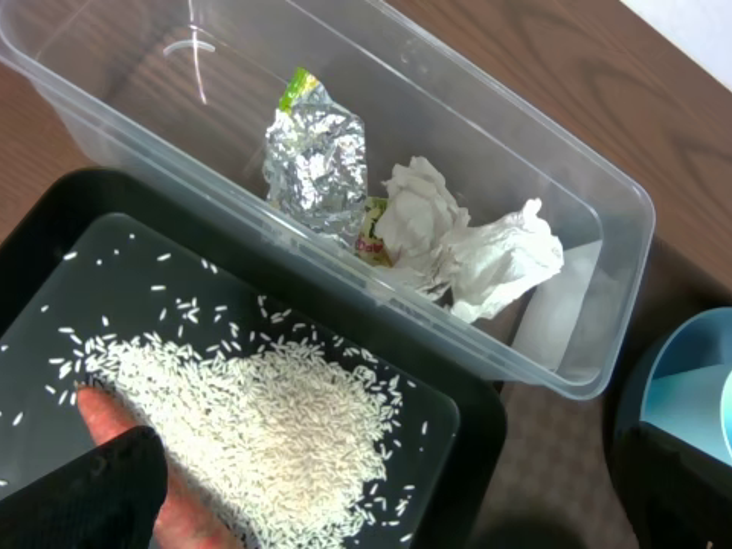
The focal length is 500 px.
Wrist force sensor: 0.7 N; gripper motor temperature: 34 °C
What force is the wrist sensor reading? 0.7 N
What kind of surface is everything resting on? Things are sitting on a brown surface with a wood-grain pattern.
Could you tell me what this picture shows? A robot's gripper is over a black tray holding a heap of white rice-like grains and a long reddish-orange object, beside a clear plastic container with a crumpled foil wrapper and crumpled white paper in it, and a blue container off to the right.
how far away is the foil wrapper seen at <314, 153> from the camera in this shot Approx. 11.4 in.
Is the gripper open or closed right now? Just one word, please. Open
